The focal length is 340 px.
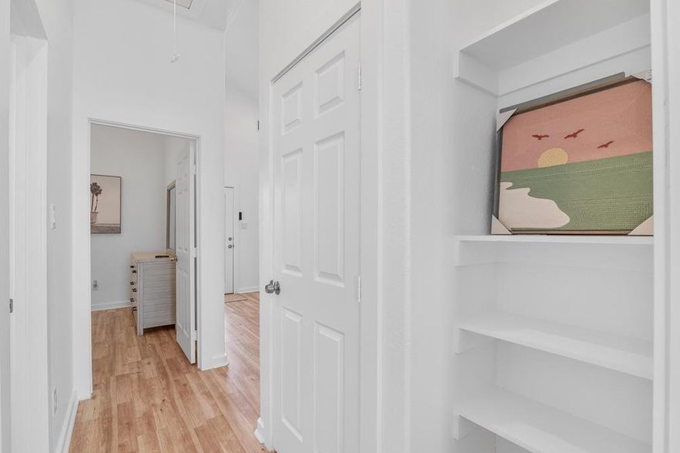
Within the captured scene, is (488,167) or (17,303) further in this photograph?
(17,303)

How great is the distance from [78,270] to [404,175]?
2.61 meters

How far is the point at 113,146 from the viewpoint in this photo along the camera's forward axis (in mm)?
4962

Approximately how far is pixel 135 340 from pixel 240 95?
4.11 metres

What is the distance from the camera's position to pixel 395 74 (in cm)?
108

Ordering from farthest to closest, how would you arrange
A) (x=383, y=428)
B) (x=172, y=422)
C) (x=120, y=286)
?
(x=120, y=286)
(x=172, y=422)
(x=383, y=428)

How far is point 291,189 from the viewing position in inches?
65.3

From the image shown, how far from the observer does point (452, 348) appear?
45.3 inches

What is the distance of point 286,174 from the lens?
170 cm

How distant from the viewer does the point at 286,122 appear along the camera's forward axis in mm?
1698

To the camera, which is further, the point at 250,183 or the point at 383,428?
the point at 250,183

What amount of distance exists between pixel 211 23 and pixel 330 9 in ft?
7.01

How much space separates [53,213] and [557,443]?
2.36 meters

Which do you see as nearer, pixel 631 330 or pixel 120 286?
pixel 631 330

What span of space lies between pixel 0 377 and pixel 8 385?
16cm

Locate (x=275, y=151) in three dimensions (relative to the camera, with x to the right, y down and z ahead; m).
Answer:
(-0.34, -0.39, 1.79)

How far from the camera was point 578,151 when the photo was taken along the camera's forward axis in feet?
3.22

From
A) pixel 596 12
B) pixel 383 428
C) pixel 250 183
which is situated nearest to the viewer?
pixel 596 12

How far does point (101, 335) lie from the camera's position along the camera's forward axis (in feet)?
12.4

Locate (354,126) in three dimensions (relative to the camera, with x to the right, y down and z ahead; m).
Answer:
(0.05, -0.36, 1.26)

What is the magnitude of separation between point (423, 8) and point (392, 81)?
249mm

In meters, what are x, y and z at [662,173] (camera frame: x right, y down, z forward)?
(0.62, -0.10, 0.66)

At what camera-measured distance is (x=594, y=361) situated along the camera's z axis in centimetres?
83
